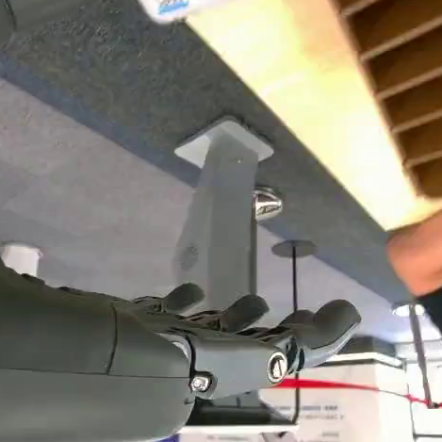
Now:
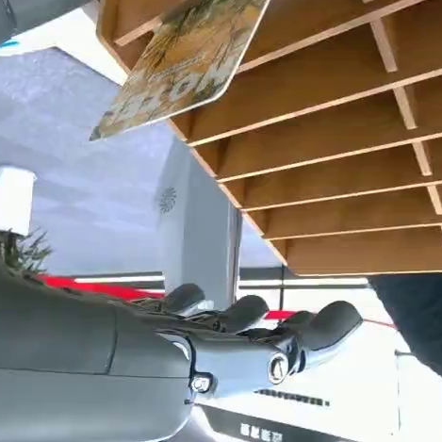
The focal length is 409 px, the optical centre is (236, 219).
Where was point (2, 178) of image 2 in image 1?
[9, 255]
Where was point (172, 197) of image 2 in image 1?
[193, 255]
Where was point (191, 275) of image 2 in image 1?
hidden
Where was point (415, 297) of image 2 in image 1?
out of view
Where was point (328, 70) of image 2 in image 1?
out of view
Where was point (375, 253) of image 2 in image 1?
out of view
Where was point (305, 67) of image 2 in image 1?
out of view
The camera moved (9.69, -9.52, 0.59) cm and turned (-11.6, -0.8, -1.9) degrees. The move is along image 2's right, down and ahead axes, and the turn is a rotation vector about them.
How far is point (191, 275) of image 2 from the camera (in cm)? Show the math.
Match in image 1: hidden, so can't triangulate
Estimated depth ≈ 135.1 cm
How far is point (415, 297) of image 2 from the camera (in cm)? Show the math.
Match in image 1: out of view, so can't triangulate
Estimated depth ≈ 67.0 cm
